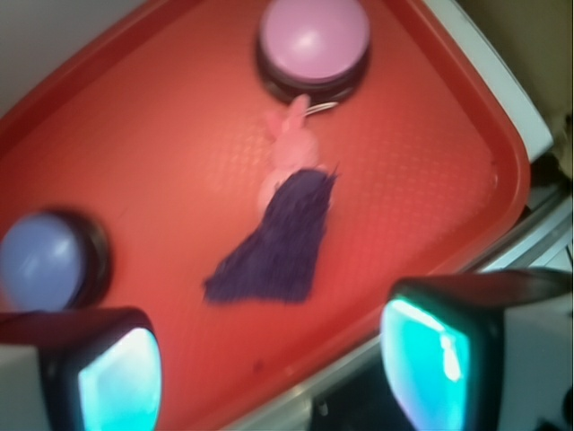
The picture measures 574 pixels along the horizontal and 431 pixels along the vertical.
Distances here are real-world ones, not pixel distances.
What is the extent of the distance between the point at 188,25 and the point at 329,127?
146 mm

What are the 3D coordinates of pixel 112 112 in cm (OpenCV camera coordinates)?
(-13.3, -8.9, 23.9)

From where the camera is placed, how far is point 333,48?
207 mm

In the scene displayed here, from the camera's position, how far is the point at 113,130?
0.783 ft

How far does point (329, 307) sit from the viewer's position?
0.743 feet

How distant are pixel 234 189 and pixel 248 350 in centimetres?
12.6

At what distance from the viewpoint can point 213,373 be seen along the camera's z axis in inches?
9.00

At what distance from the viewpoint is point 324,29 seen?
20.4cm

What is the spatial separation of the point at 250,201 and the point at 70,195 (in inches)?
5.99

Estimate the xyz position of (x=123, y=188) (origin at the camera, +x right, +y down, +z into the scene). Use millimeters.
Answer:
(-121, -26, 237)

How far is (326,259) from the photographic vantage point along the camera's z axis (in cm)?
22.8

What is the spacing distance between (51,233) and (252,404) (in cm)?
19.3

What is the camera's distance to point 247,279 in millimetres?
220

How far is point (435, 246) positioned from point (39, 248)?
29.5 cm

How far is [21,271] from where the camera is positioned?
201mm

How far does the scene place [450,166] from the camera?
0.748ft

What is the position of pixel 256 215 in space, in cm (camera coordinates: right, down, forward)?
(-1.3, -0.4, 23.0)

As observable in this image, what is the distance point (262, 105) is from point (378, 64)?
99 mm
